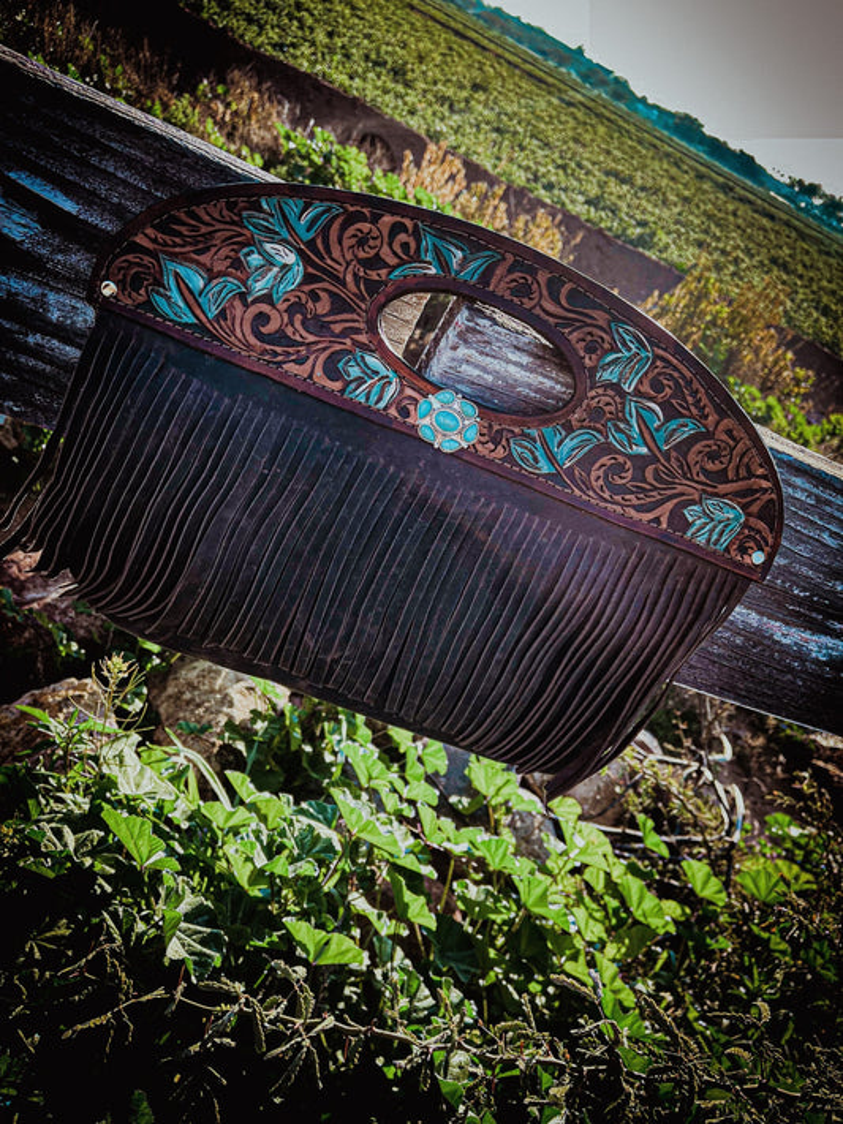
Operator: In the actual world, point (252, 454) is how far from the oval cutout handle at (476, 348) (m)?
Robot: Around 0.13 m.
Operator: The oval cutout handle and the turquoise leaf at (446, 258): which is further from the camera?
Robot: The oval cutout handle.
Operator: At what distance from the camera does the tooled leather purse at (397, 470) appear (m)?
Robot: Around 0.37 m.
Operator: What is the distance between the camera and point (113, 463) (m)?
Robot: Around 0.35 m.
Operator: At what distance from the camera does point (155, 340) appear (m)?
Robot: Around 0.34 m.
Operator: What is the distance between the camera and point (40, 192) (m)?
Robot: Around 0.35 m.
Operator: How far away does point (252, 454) sit from the point where this was shot (m)?
Robot: Around 0.36 m.
